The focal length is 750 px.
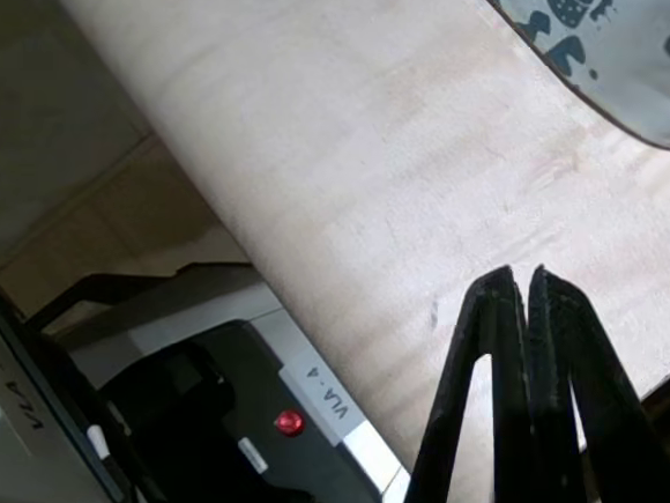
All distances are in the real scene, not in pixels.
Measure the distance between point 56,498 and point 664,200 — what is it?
0.289m

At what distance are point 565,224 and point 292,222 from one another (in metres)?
0.103

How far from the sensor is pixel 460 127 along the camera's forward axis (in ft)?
0.941

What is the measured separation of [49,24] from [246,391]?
90.8 centimetres

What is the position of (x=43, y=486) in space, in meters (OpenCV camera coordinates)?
(-0.127, 0.104, 0.346)

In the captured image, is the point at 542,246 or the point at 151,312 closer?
the point at 542,246

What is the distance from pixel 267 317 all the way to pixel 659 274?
64.6cm

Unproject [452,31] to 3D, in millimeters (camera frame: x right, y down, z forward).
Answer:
(48, -88, 302)

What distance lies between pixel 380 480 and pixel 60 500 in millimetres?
472

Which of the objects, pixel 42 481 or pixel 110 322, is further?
pixel 110 322

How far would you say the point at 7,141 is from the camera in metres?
1.358

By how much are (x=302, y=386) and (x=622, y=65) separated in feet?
2.055

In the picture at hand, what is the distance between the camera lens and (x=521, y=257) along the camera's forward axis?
0.262 m

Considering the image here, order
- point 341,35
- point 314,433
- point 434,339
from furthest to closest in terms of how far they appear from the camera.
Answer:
point 314,433 > point 341,35 > point 434,339

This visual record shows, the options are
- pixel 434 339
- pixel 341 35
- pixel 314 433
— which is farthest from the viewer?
pixel 314 433

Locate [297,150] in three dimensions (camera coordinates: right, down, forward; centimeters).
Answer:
(-1.3, -3.9, 30.2)

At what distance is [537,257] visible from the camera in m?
0.260

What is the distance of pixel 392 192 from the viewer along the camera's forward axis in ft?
0.935

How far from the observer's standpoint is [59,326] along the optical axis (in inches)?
37.13

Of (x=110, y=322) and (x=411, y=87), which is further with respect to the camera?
(x=110, y=322)

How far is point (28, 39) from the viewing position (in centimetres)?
143.6

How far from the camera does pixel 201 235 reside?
48.25 inches

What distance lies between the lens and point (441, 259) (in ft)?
0.889
